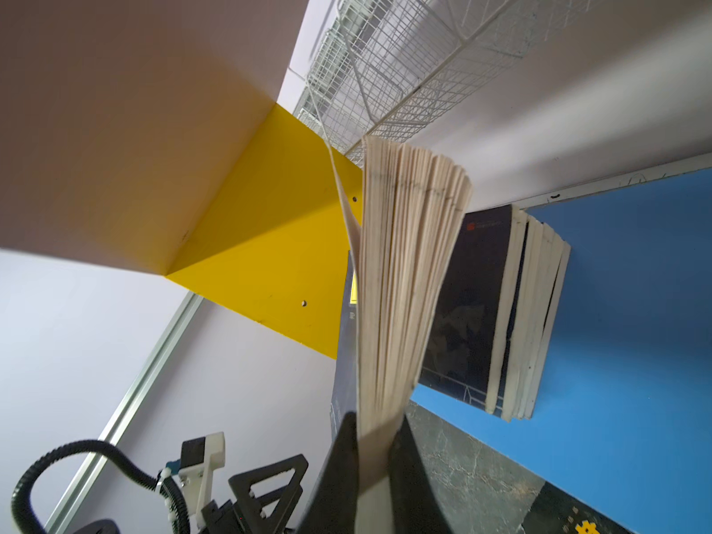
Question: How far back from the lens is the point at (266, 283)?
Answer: 309 millimetres

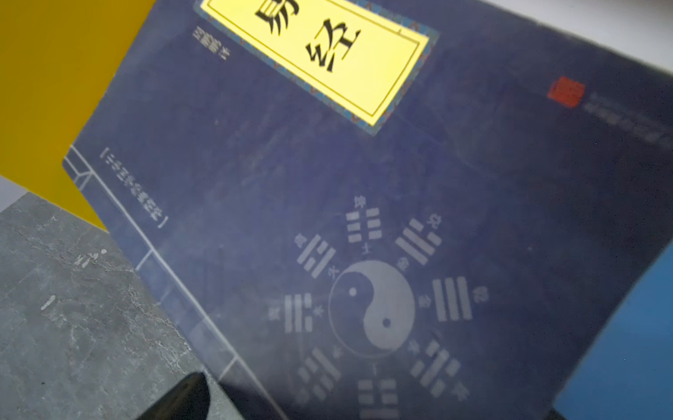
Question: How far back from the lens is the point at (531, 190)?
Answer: 71 millimetres

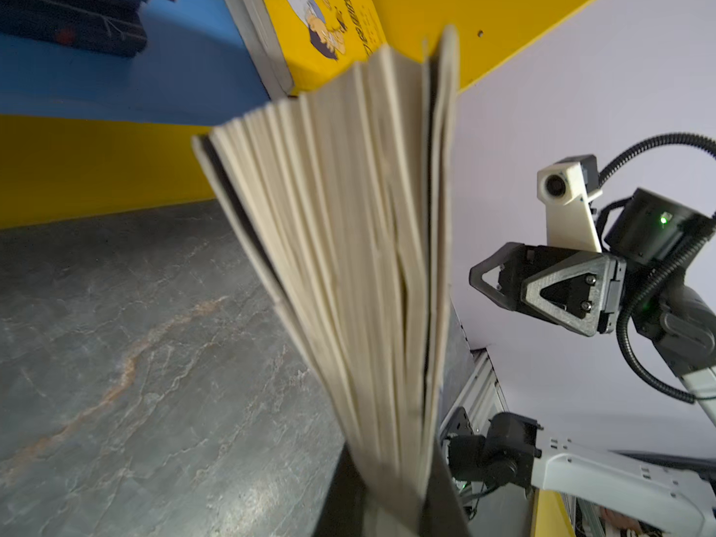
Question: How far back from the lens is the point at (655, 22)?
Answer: 497 millimetres

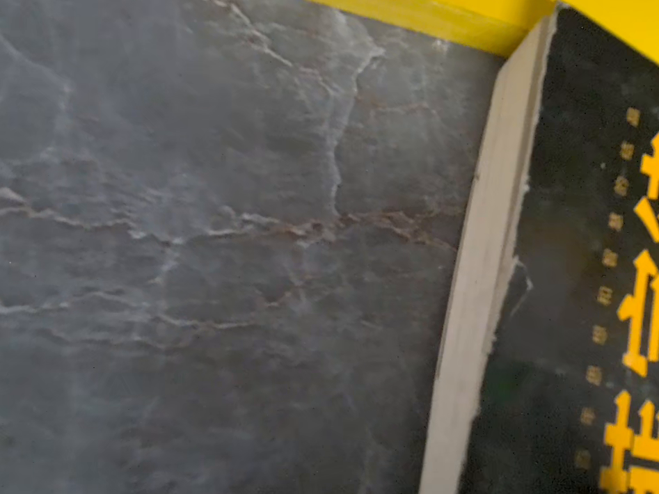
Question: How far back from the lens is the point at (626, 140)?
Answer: 93 millimetres

